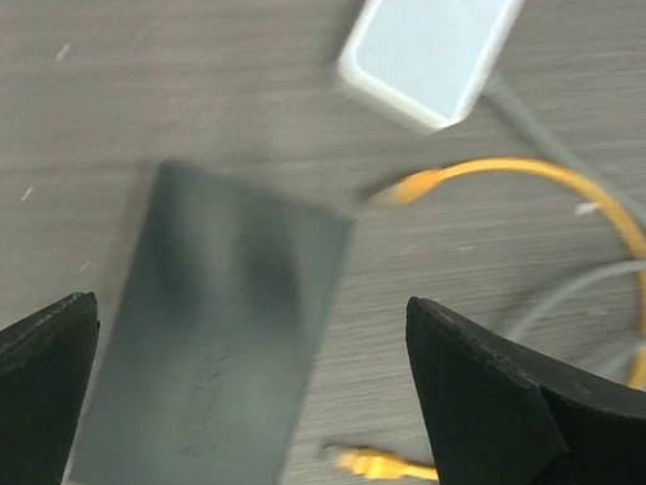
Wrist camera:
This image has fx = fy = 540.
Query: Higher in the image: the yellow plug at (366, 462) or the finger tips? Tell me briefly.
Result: In the image, the finger tips appear higher than the yellow plug at (366, 462).
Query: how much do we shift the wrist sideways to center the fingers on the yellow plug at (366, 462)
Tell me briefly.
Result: Close to 2.4 inches right.
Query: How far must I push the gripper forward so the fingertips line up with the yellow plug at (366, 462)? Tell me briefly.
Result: Roughly 0.5 inches.
